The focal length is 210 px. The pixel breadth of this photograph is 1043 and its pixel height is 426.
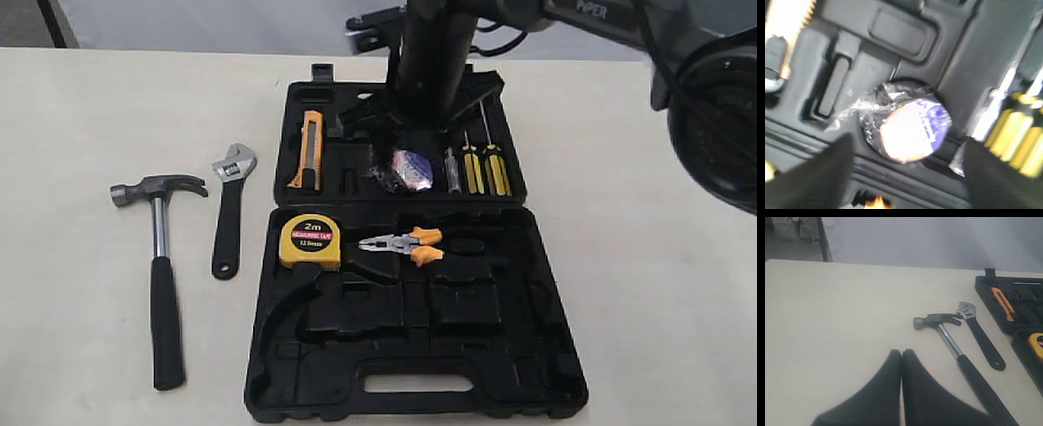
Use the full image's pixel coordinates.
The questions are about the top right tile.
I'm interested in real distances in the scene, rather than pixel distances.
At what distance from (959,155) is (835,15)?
137mm

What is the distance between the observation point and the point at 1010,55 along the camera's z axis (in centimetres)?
15.8

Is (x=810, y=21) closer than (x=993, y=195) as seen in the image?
No

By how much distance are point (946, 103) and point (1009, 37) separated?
66mm

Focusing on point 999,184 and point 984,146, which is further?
point 984,146

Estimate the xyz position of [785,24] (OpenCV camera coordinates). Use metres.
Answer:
(-0.082, -0.049, 0.151)

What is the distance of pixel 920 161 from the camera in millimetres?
162

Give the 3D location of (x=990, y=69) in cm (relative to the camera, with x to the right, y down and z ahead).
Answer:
(6.4, -1.9, 15.9)

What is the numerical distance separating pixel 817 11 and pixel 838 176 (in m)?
0.119

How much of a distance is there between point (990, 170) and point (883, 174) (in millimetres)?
97

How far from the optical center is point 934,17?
154 millimetres

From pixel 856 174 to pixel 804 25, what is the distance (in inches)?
4.46

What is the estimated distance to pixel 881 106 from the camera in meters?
0.153

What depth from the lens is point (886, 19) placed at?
6.14 inches

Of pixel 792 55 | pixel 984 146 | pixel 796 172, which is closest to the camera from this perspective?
pixel 796 172

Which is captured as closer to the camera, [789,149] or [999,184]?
[999,184]

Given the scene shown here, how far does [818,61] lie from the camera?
0.151 meters

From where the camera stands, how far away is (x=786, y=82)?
0.154 meters

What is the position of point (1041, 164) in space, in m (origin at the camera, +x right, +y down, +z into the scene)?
(0.102, 0.051, 0.160)

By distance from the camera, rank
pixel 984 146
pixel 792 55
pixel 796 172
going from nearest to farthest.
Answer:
pixel 796 172
pixel 984 146
pixel 792 55

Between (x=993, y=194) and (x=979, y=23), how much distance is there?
11.8 centimetres

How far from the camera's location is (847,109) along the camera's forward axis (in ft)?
0.529

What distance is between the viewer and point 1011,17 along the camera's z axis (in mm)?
155
